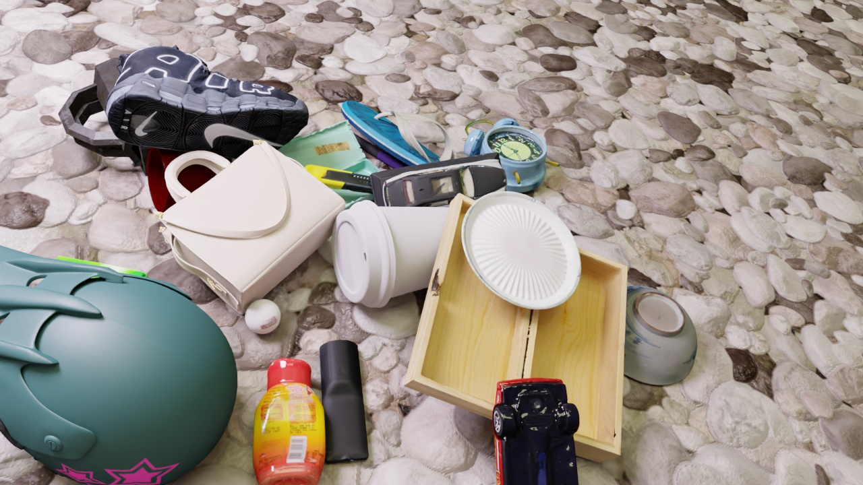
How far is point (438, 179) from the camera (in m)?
0.816
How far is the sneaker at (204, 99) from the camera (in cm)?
81.4
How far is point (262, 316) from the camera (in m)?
0.702
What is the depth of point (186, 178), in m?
0.782
